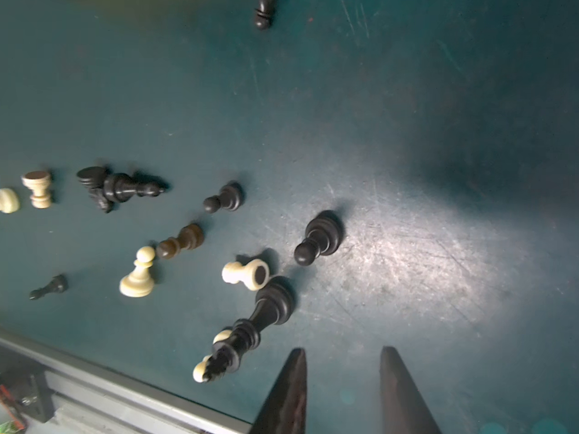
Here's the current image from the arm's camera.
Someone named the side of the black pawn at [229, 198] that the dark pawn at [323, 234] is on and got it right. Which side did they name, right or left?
right
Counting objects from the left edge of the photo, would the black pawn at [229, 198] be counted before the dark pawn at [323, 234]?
yes
